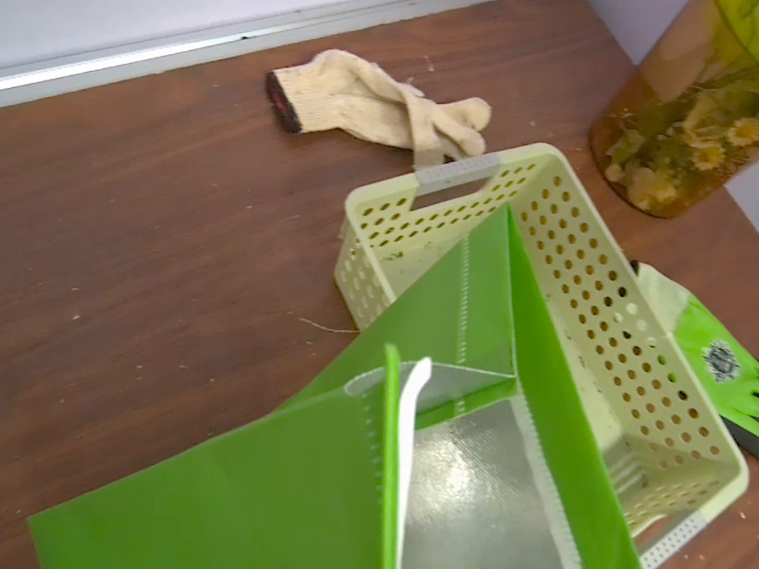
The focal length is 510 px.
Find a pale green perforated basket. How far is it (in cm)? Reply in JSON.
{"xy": [673, 456], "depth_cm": 42.8}
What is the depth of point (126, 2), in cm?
41.1
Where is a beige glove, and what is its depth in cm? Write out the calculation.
Location: (335, 93)
Edges: (267, 77), (482, 138)
Apparent span = √((482 − 267)² + (138 − 77)²) = 223 px
Actual span ≈ 20.9 cm
Distance from the camera = focal length × actual span / apparent span = 510 × 20.9 / 223 = 47.8 cm
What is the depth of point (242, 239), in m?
0.411
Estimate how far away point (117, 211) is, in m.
0.388
